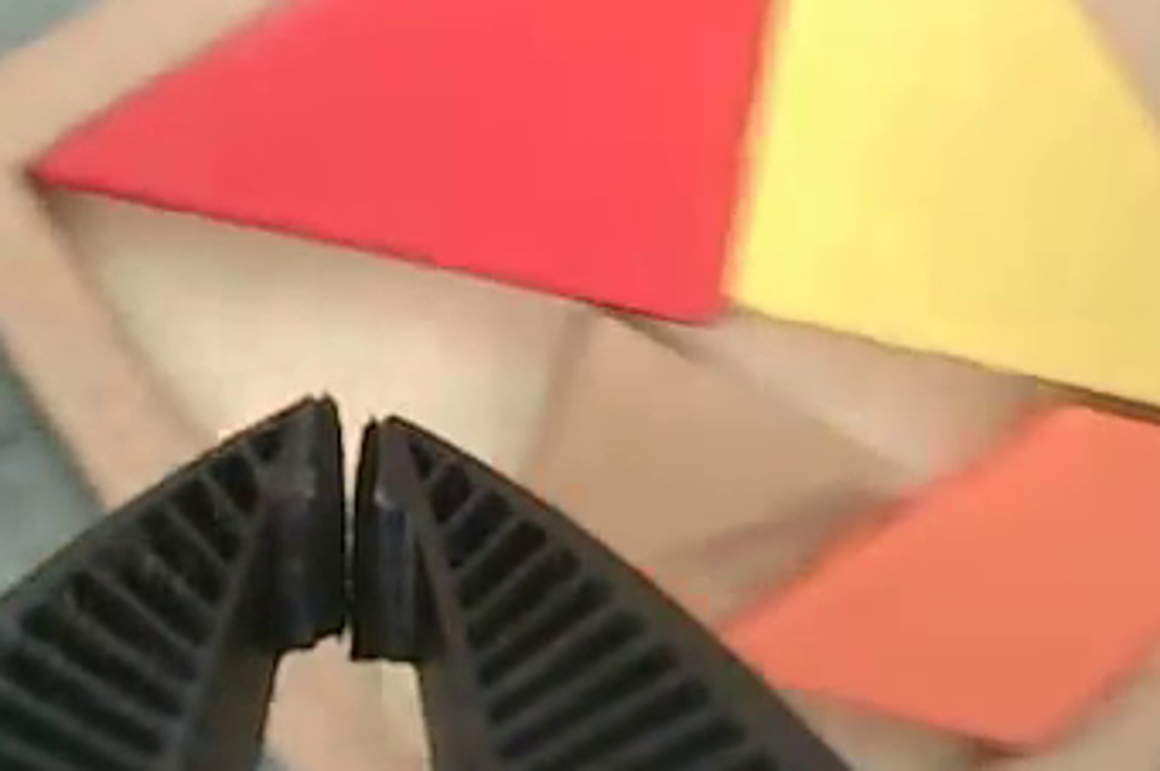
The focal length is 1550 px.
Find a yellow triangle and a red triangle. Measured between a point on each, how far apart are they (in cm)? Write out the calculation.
Yellow triangle: at (970, 192), depth ≈ 16.0 cm
Red triangle: at (510, 93), depth ≈ 15.6 cm
Difference across the image ≈ 4.9 cm
Depth difference = 16.0 − 15.6 = 0.4 cm
Total distance = √(difference across the image² + depth difference²) = √(4.9² + 0.4²) = 4.9 cm
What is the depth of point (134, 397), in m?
0.153
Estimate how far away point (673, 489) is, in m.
0.159
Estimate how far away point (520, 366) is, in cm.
16.2
